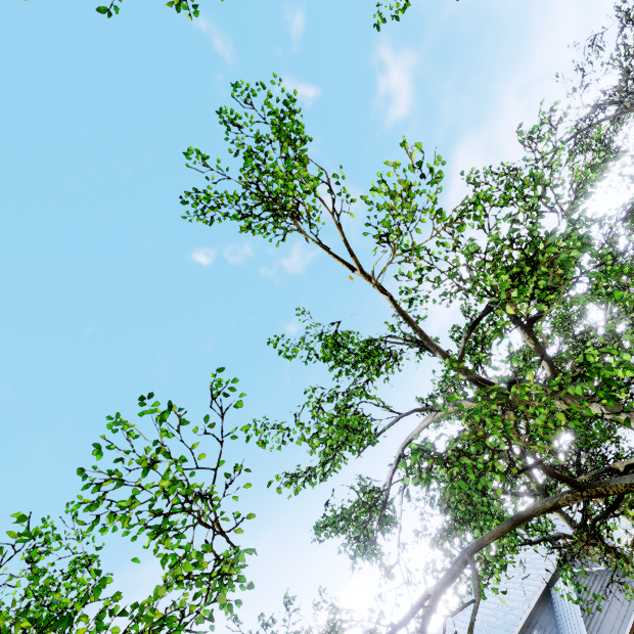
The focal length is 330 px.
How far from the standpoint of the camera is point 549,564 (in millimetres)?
23155

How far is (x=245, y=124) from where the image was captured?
820 centimetres

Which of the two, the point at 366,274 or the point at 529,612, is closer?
the point at 366,274

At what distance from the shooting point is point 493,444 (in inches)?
210

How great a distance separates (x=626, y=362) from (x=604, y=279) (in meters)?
4.19

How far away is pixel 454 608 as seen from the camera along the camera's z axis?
2534 cm

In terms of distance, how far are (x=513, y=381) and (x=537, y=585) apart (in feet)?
76.7

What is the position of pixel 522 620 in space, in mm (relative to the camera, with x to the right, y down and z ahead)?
(12812, 18909, 20518)

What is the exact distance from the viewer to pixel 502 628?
68.1ft

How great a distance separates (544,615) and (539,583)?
5.37 feet

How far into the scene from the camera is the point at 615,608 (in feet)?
62.2

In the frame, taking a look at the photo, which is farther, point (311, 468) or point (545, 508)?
point (311, 468)

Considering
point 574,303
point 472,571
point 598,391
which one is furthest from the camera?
point 574,303

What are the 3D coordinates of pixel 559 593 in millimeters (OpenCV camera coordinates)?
(15453, 17566, 20853)

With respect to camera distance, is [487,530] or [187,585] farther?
[487,530]

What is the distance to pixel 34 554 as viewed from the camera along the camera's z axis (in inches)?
131

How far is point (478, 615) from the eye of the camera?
23.2 m

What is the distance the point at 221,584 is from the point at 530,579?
28.5 meters

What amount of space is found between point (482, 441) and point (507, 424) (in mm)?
437

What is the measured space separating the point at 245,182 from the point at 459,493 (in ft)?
31.9

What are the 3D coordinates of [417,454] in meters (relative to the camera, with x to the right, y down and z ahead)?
(1.28, 1.74, 4.15)

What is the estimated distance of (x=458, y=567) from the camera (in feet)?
20.8

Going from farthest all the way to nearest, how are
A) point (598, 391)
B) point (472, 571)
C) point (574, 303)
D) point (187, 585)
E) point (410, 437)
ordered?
point (410, 437) → point (574, 303) → point (472, 571) → point (187, 585) → point (598, 391)
